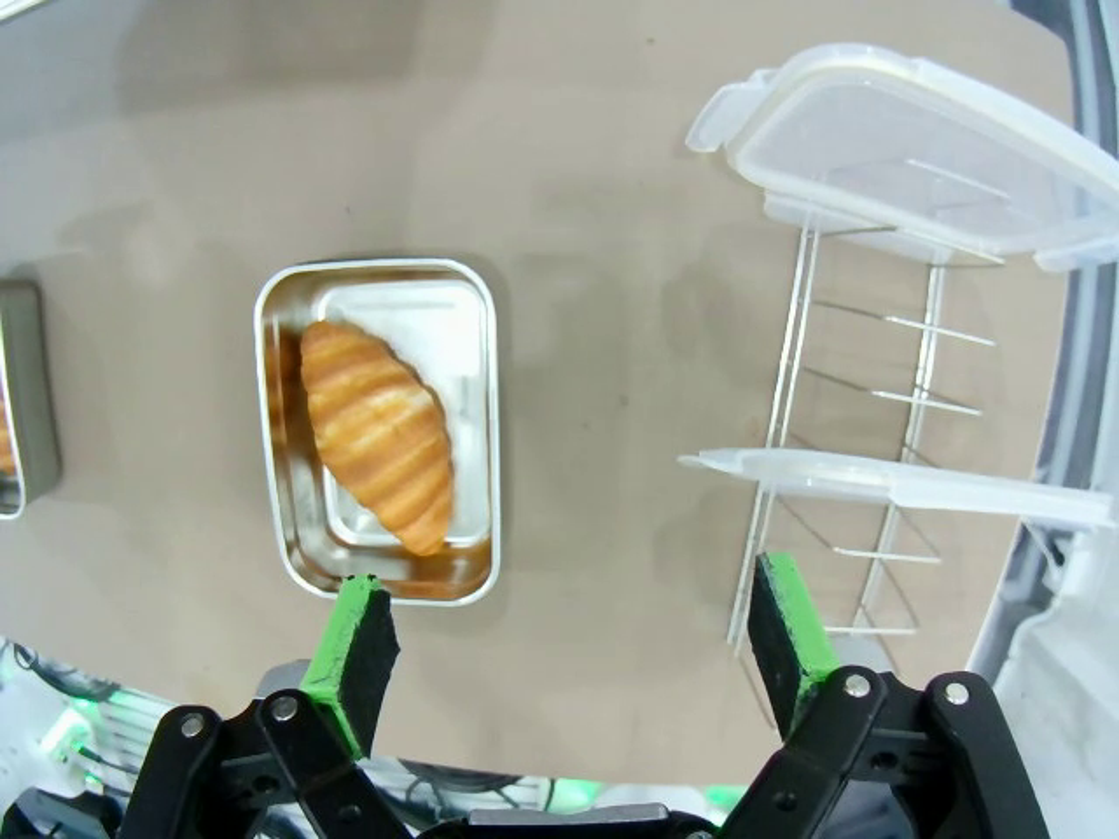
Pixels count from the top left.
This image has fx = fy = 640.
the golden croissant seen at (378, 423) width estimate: 6.9 centimeters
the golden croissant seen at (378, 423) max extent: 12.2 centimeters
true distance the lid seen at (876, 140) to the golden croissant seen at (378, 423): 27.5 centimeters
